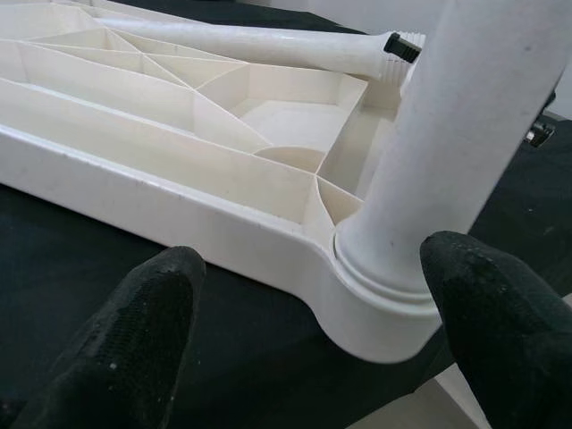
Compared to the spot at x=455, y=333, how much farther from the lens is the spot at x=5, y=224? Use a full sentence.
The depth of the spot at x=5, y=224 minus the depth of the spot at x=455, y=333 comes out to 10.1cm.

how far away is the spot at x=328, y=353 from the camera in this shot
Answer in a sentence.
The distance between the lens and the spot at x=328, y=353 is 16.6cm.

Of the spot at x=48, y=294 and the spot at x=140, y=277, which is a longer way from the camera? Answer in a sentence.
For the spot at x=48, y=294 versus the spot at x=140, y=277, the deeper object is the spot at x=48, y=294.

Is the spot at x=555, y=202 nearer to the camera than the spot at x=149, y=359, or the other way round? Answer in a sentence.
Looking at the spot at x=149, y=359 and the spot at x=555, y=202, the camera sits closer to the spot at x=149, y=359.

